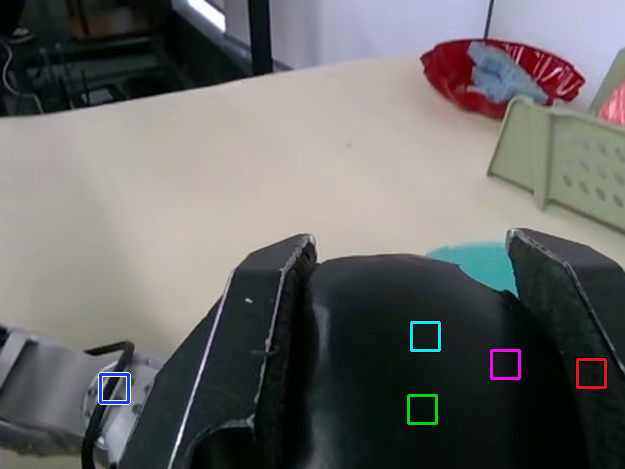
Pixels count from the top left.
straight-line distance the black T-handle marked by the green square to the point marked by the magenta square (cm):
1.4
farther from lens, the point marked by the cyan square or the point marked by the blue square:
point marked by the blue square
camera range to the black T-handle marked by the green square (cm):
6.6
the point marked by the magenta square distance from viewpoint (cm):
7.1
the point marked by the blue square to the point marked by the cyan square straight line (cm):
29.5
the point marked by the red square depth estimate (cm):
6.4
